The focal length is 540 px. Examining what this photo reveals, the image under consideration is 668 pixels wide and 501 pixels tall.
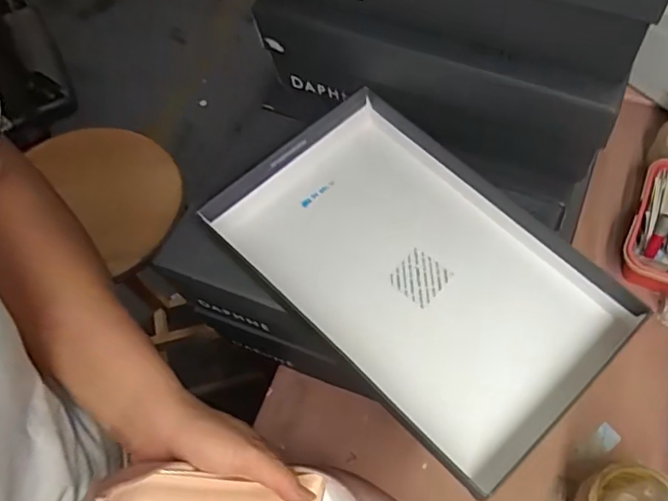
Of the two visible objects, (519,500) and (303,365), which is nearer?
(519,500)

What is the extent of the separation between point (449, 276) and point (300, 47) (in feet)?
0.75

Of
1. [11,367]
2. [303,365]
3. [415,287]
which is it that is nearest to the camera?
[11,367]

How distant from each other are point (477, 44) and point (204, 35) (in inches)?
62.19

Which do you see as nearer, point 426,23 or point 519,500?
point 426,23

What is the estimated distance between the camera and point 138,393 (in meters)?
0.39

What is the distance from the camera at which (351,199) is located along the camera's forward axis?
48.9 centimetres

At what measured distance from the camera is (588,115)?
0.40m

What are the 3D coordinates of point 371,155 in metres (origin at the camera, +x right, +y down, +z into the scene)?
(0.038, -0.084, 0.513)

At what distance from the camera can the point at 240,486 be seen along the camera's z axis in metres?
0.38

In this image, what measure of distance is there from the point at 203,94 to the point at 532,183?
140.5cm

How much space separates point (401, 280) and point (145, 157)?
0.61 meters

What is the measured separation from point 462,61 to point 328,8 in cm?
11.7

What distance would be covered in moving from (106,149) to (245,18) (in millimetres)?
1020

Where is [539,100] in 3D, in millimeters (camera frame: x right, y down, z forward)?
(158, -114, 412)

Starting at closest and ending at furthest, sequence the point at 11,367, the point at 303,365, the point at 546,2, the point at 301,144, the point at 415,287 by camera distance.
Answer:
the point at 11,367 < the point at 546,2 < the point at 415,287 < the point at 301,144 < the point at 303,365

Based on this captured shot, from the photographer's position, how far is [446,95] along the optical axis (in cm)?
45.4

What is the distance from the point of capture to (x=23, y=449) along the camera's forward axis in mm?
336

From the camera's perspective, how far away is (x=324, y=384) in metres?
0.60

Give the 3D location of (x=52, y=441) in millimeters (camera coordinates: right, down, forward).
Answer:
(-174, 123, 369)

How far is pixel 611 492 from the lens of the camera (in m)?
0.41

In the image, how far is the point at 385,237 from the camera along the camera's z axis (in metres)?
0.47

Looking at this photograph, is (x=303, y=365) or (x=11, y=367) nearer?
(x=11, y=367)
